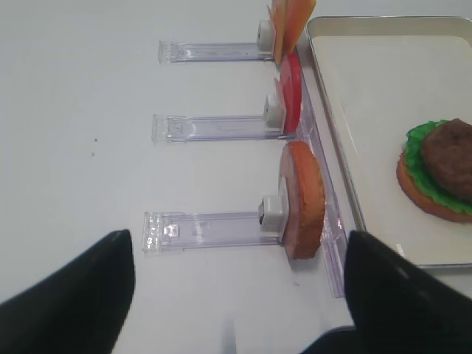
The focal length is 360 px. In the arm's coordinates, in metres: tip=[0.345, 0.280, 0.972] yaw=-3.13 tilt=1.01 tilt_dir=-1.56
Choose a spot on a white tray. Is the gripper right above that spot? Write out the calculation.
White tray: pixel (394, 74)
Where the gripper would land: (238, 351)
Error right in the image ~ 0.210 m
Error up in the image ~ 0.326 m
Image right, in the arm's axes = (cos(yaw), sin(yaw)) = (cos(-3.13), sin(-3.13)) = (-1.000, -0.012)
Image up, in the arm's axes = (-sin(yaw), cos(yaw)) = (0.012, -1.000)
Move = error right * image right + error up * image up = 0.210 * (-1.000, -0.012) + 0.326 * (0.012, -1.000) = (-0.206, -0.329) m
Target = tip + move = (0.345, 0.280) + (-0.206, -0.329) = (0.139, -0.049) m
Distance to move = sqrt((-0.206)**2 + (-0.329)**2) = 0.388 m
Lined up (within 0.02 m)? 0.388 >= 0.02, so no
